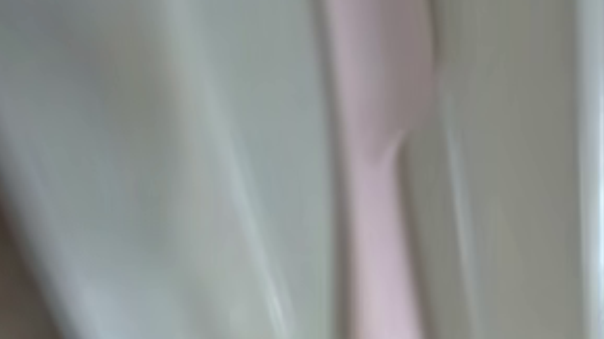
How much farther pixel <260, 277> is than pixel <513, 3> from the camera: three centimetres.
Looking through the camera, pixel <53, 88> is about fifteen centimetres away.
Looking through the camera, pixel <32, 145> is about sixteen centimetres away.
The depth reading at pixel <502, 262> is eighteen centimetres.
